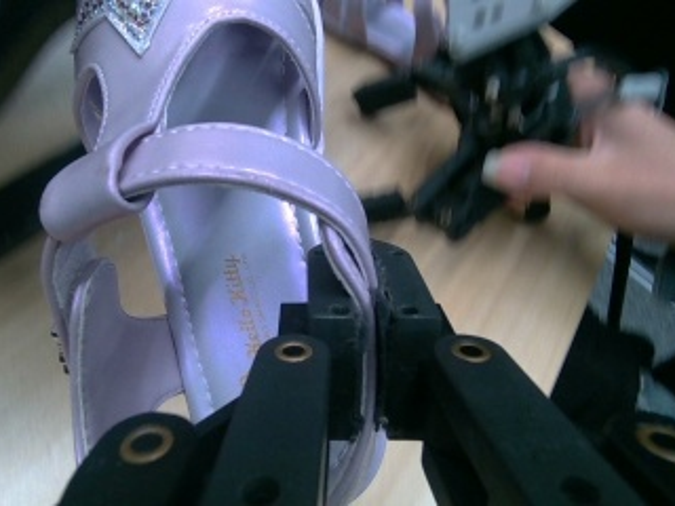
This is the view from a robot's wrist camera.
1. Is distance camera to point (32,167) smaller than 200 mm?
No
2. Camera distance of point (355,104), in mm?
340 mm
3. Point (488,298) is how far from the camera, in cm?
29.6 cm
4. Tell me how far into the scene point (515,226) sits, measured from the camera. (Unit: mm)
333 mm
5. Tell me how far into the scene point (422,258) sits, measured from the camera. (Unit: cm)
29.3 cm
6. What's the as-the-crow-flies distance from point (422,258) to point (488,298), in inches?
1.9 in
